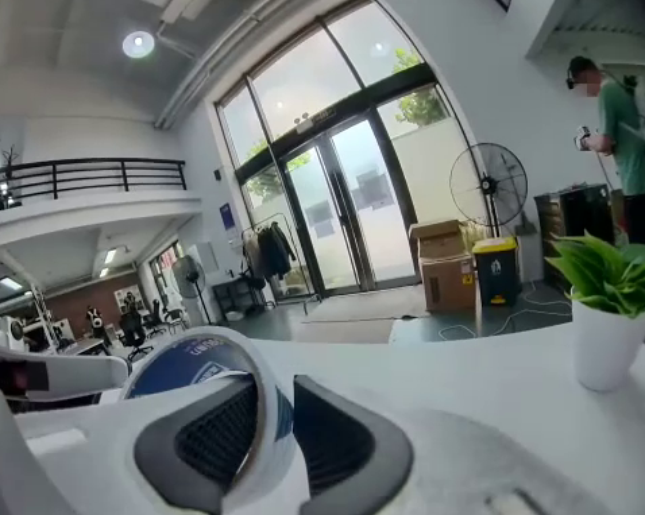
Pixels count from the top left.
The camera sees the spot at pixel <328, 340> at a depth of 1.98 m.
Relative to the camera, the spot at pixel <374, 239> sits at a depth of 2.91 m.
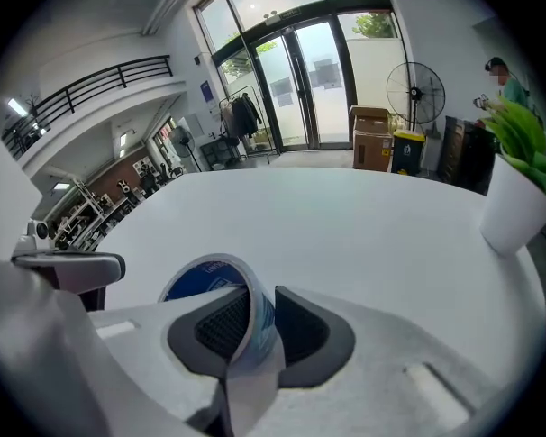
The camera sees the spot at pixel <172, 113> at a depth of 3.08 m.
Relative to the camera, the spot at pixel <344, 133> sits at a depth of 2.13 m.
